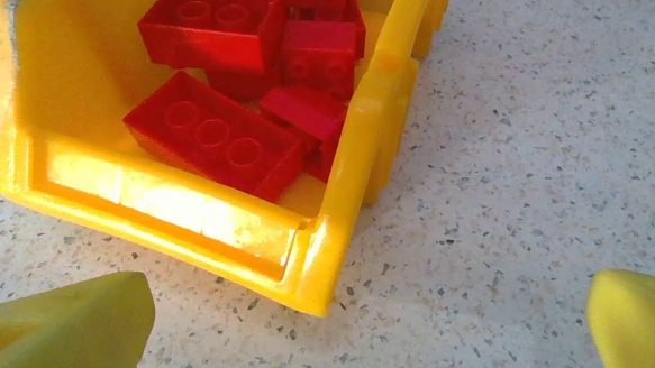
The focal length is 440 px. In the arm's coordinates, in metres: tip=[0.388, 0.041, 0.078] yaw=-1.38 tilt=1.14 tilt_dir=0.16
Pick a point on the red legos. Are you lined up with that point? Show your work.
Red legos: at (214, 26)
Going straight down, the gripper lands at: (357, 362)
Gap right in the picture ≈ -0.059 m
Gap up in the picture ≈ 0.110 m
Picture right, in the arm's axes = (cos(yaw), sin(yaw)) = (cos(-1.38), sin(-1.38)) = (0.190, -0.982)
Picture up, in the arm's axes = (-sin(yaw), cos(yaw)) = (0.982, 0.190)
Move = gap right × picture right + gap up × picture up = -0.059 × (0.190, -0.982) + 0.110 × (0.982, 0.190) = (0.097, 0.079) m
New position = tip + move = (0.388, 0.041) + (0.097, 0.079) = (0.485, 0.120) m
Distance to move = √(0.097² + 0.079²) = 0.125 m
Lined up (within 0.02 m)? 0.125 ≥ 0.02, so no
